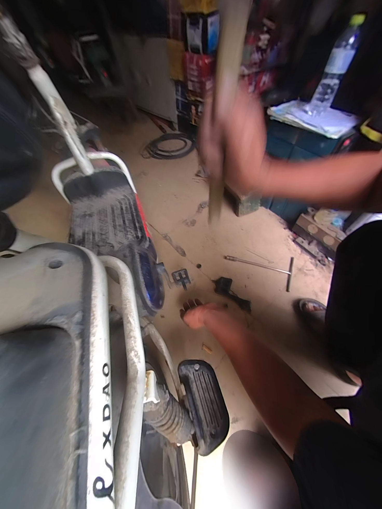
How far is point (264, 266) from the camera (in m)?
0.804
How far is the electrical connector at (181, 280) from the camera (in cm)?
60.6
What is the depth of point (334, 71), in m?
0.571
